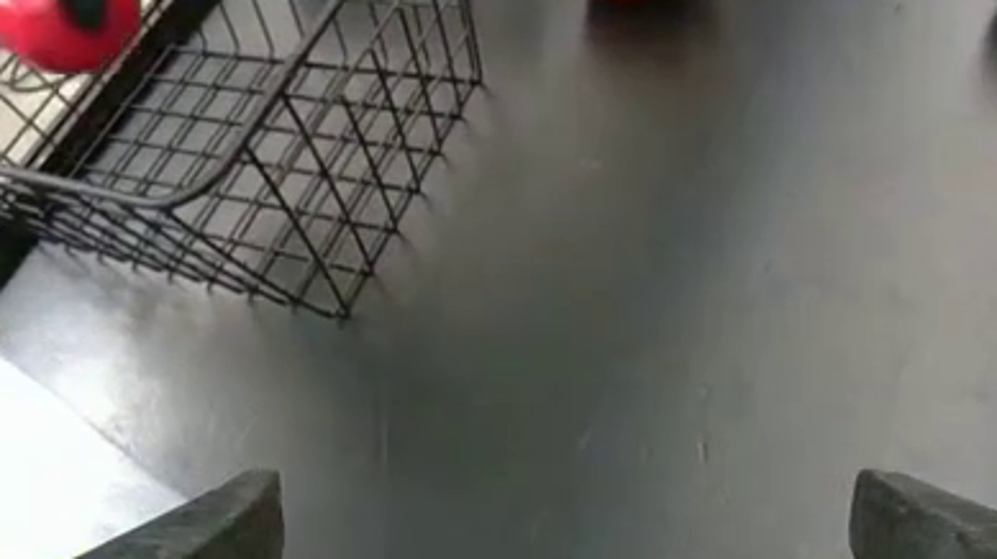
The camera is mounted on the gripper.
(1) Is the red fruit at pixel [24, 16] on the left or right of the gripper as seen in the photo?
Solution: Pretty sure it's left.
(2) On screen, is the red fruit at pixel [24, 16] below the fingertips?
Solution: No.
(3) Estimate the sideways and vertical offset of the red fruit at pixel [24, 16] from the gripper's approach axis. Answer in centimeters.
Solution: The gripper should go 21.2 cm to the left and 7.3 cm up.
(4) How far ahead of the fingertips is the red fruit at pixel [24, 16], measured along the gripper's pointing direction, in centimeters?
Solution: Approximately 28.0 cm.
